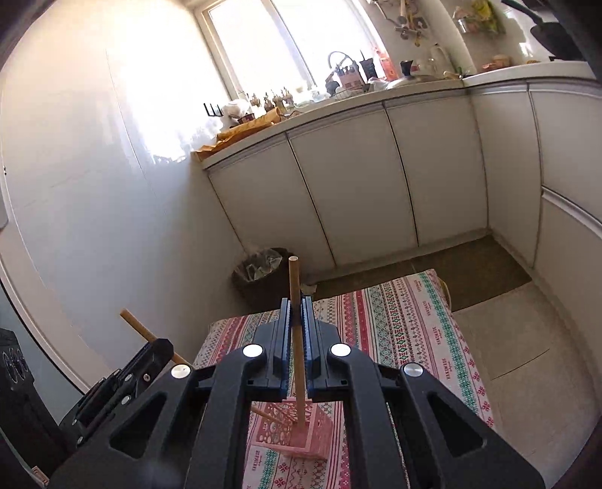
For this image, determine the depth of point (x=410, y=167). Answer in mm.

804 millimeters.

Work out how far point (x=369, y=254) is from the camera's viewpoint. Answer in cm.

102.7 centimeters.

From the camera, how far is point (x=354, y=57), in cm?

103.9 centimeters.

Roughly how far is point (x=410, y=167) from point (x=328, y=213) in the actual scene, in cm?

39.8 centimeters.

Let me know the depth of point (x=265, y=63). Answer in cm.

120.4 centimeters.

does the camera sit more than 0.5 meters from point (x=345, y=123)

Yes.

